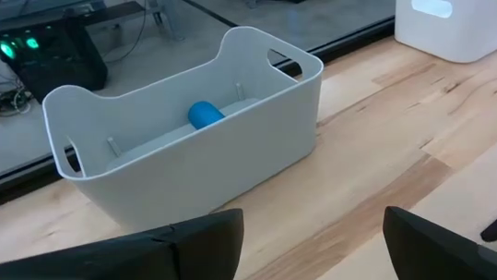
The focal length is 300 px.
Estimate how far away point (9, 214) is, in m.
0.260
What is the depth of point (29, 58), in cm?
194.3
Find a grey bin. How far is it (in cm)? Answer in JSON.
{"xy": [185, 138], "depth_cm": 18.2}
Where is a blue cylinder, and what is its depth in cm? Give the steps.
Pixel: (206, 114)
Opposite edges: (189, 121), (215, 107)
Size in pixels = √((215 - 189)² + (121 - 107)²) = 30 px
True size ≈ 3.3 cm
Distance from the camera = focal length · true size / size in pixels = 300 · 3.3 / 30 = 33.0 cm
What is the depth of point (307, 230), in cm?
22.5
